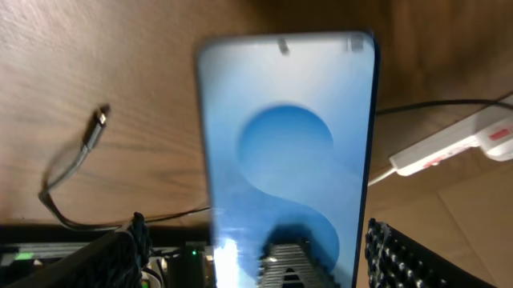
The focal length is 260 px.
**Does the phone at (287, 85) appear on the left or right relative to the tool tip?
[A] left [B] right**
[B]

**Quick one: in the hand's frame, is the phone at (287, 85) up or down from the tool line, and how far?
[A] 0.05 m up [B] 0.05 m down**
[A]

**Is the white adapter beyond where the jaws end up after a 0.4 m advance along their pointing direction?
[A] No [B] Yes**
[A]

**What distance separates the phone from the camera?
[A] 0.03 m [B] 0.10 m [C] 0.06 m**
[B]

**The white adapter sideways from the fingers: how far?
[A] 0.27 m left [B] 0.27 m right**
[B]

